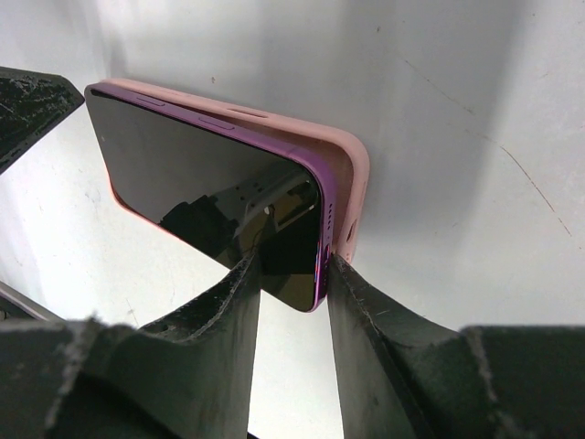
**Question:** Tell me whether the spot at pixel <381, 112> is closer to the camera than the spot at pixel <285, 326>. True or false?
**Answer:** True.

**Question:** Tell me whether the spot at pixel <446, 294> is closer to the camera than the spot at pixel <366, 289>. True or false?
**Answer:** False.

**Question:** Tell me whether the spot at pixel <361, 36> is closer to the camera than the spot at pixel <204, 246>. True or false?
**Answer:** True.

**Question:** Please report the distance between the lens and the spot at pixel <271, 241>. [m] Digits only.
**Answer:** 0.143

